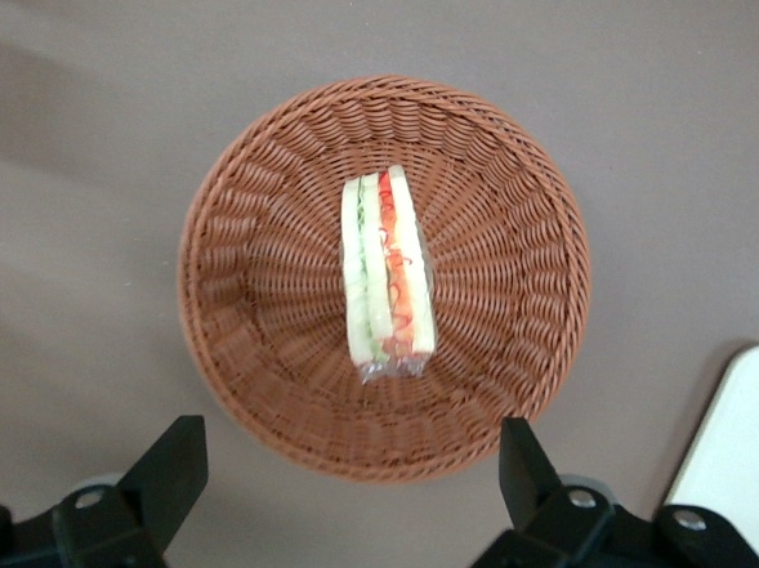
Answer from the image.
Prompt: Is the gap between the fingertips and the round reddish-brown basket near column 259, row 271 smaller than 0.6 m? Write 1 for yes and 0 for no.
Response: 1

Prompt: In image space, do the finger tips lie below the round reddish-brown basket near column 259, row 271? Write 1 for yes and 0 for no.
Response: 1

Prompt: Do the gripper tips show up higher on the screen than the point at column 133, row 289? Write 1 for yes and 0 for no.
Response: 0

